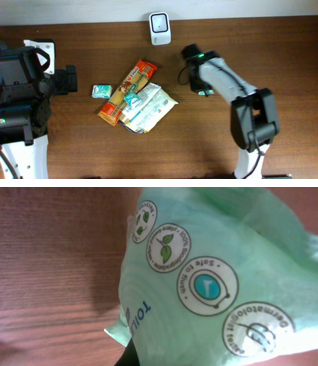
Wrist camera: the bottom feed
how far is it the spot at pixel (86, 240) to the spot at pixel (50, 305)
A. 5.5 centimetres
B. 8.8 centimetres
A
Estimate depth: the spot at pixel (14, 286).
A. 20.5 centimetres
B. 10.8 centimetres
B
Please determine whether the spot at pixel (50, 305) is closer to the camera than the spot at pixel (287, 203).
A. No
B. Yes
B
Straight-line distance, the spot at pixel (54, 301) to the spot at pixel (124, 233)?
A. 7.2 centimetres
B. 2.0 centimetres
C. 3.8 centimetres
A
